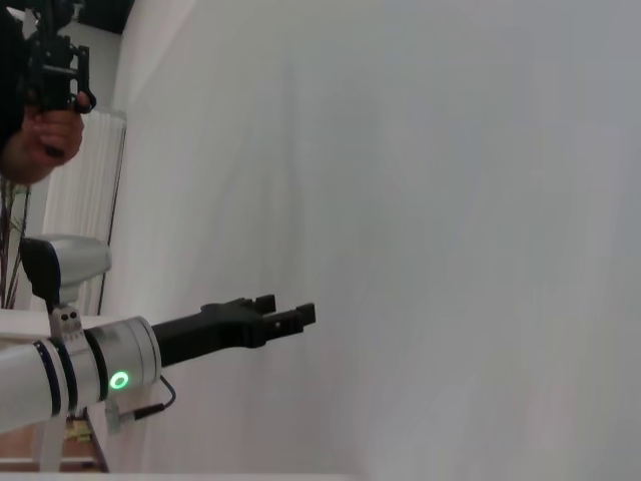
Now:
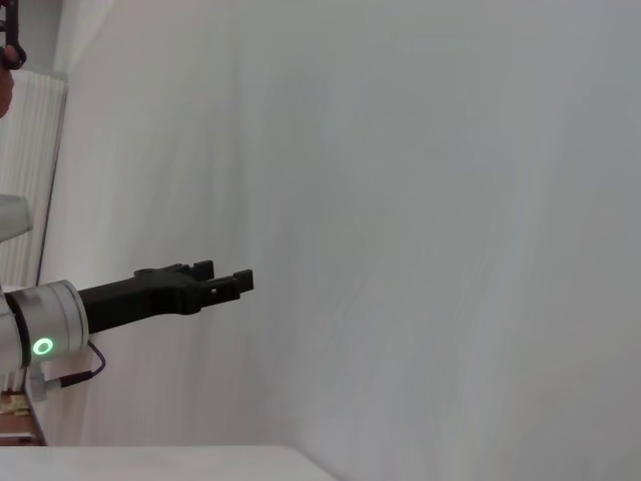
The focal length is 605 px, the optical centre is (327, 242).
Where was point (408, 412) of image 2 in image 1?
[478, 445]
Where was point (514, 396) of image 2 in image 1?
[591, 430]
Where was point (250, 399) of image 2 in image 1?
[313, 429]
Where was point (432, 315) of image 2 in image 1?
[499, 346]
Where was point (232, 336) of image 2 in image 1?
[293, 365]
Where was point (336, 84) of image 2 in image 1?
[392, 116]
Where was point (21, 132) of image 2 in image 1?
[83, 168]
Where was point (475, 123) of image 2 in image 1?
[538, 152]
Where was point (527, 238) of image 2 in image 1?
[598, 268]
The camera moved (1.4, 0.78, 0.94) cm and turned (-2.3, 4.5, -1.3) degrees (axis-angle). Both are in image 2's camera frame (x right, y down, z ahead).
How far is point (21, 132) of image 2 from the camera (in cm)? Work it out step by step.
In image 1: (83, 168)
Lens distortion: small
Without the rotation = (83, 168) rotated by (2.3, -4.5, 1.3) degrees = (26, 134)
Disparity in x = 26 − 21 = 5 px, too small to triangulate
Estimated depth ≈ 299.8 cm
